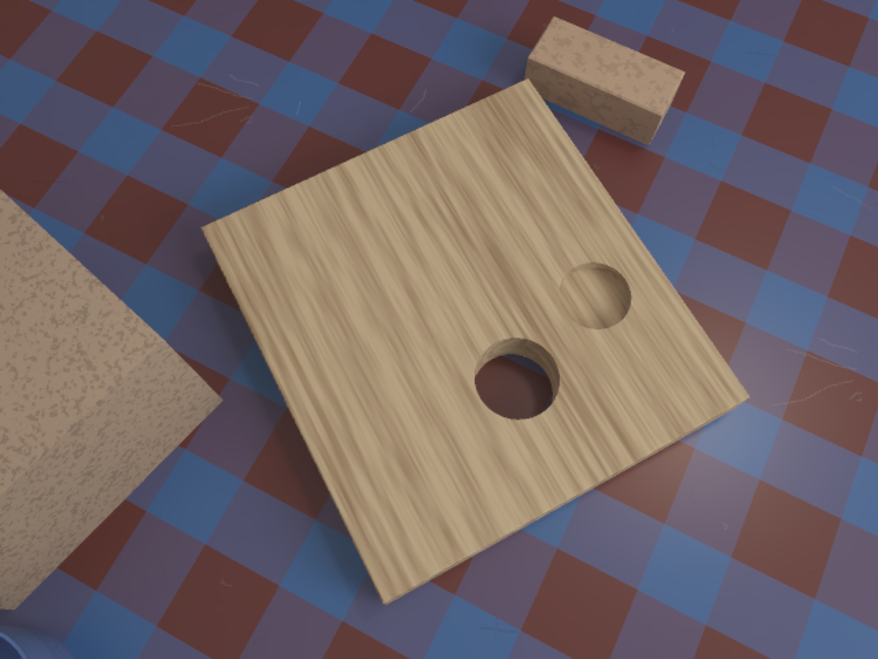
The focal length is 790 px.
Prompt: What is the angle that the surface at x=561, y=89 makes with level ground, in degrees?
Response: 90

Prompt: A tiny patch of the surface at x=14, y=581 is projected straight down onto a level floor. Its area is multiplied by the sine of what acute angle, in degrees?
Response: 0

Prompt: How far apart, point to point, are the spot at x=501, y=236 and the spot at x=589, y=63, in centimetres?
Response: 9.1

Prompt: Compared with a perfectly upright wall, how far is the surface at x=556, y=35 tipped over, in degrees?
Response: 90

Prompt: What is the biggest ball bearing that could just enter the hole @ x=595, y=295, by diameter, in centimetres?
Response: 2.8

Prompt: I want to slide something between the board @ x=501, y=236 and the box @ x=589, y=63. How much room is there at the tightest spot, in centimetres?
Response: 0.7

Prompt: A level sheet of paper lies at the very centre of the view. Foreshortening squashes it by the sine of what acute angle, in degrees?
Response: 70

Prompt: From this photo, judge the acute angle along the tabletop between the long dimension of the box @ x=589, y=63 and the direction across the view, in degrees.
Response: 29

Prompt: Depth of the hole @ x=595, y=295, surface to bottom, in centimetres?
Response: 0.6

